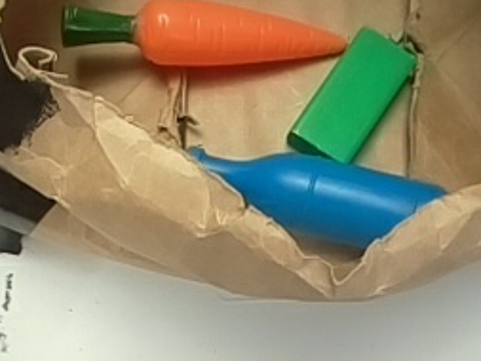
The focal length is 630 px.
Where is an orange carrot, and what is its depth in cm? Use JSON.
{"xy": [230, 33], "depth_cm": 27.1}
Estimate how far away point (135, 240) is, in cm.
18.6
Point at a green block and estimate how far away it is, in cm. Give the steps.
Position in the image: (352, 94)
Opposite edges: (315, 154), (394, 40)
Span in the image = sqrt((394 - 315)^2 + (154 - 40)^2) = 139 px
Actual span: about 6.4 cm
Depth = focal length * actual span / span in the image = 630 * 6.4 / 139 = 29.0 cm
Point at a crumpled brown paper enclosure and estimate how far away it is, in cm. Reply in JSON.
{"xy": [147, 200], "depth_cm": 17.1}
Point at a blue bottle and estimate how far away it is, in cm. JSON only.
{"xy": [333, 196], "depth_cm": 25.9}
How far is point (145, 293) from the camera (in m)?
0.29
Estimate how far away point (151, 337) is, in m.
0.29
